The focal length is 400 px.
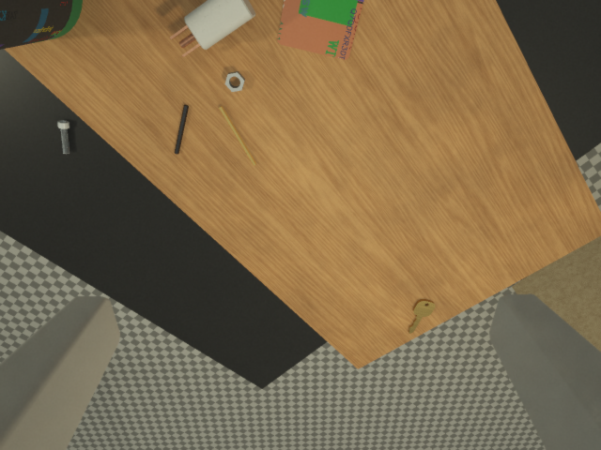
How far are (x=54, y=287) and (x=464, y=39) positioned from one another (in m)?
1.628

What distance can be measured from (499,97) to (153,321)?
385mm

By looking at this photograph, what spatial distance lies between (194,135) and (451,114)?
0.676 ft

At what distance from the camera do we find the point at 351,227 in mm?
373

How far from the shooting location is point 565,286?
1.386 m

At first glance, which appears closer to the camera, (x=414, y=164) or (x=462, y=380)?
(x=414, y=164)

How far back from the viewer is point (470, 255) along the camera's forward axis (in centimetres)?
39.1

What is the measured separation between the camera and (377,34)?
0.958 ft

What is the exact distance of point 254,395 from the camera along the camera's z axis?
182.9 cm

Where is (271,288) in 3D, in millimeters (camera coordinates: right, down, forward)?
(-29, 64, 406)

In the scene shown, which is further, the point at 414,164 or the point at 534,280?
the point at 534,280

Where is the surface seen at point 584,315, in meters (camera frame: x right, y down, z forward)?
(0.899, 0.287, 1.280)

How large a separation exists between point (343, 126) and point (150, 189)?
0.568 feet

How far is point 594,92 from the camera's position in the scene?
0.317 meters

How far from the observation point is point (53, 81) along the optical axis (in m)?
0.303

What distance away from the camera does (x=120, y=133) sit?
1.063 feet

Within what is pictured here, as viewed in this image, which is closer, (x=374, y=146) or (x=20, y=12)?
(x=20, y=12)
